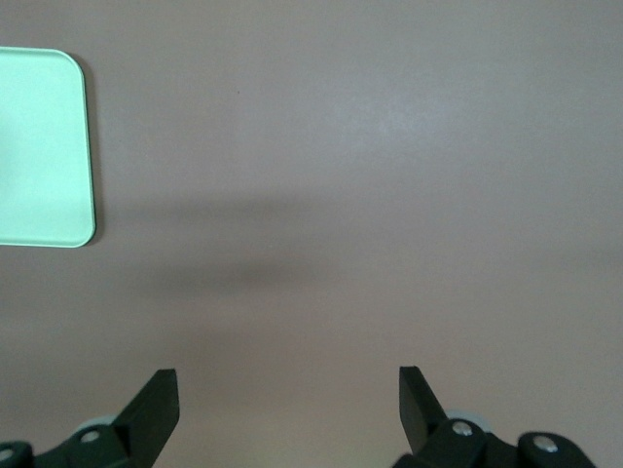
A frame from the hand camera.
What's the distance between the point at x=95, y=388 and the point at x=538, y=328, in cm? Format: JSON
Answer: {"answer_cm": 70.5}
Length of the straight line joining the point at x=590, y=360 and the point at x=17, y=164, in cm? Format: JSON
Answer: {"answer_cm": 89.8}
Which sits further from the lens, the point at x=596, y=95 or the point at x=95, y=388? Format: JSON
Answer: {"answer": "point at x=95, y=388"}
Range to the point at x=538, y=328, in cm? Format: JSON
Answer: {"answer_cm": 57.0}
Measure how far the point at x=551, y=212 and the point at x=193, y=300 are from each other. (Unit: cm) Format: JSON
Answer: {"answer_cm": 53.8}
